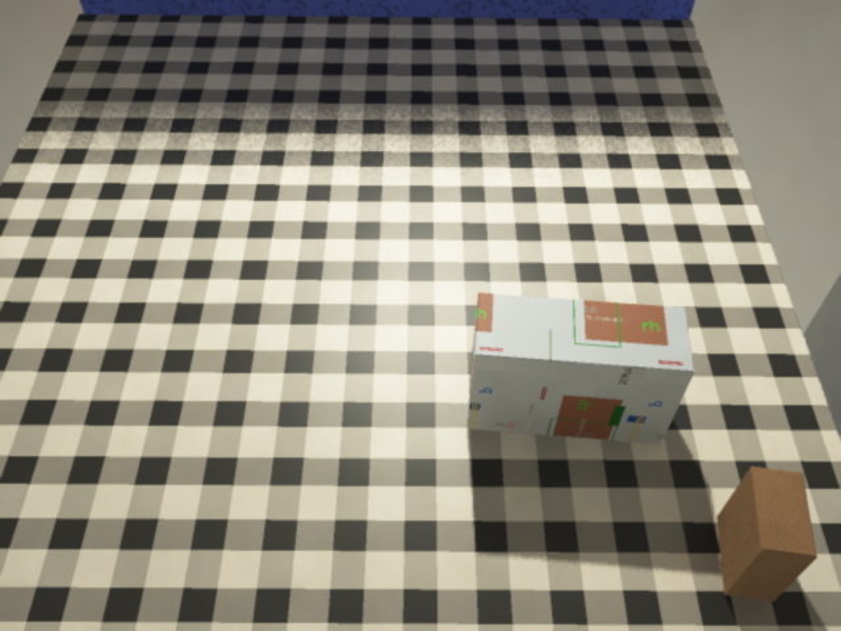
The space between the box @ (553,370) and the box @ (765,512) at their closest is 5.7 centimetres.
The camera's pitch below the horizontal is 52°.
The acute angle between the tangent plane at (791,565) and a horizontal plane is 90°.
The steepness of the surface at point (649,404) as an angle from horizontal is 90°.
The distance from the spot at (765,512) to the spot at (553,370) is 13.8 centimetres.
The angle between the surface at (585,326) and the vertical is 90°.
